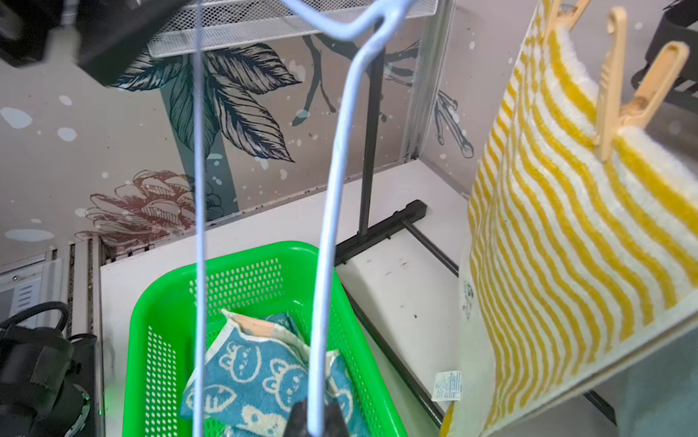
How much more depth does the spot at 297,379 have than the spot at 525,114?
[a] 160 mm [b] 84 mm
b
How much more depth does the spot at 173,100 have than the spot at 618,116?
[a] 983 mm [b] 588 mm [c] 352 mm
c
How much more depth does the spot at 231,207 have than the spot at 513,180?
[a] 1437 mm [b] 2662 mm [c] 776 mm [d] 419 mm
d
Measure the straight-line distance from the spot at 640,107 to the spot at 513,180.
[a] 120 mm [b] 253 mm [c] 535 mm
a
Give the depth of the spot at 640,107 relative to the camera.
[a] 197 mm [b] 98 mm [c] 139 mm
a
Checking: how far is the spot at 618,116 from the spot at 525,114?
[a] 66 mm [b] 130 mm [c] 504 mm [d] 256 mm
b
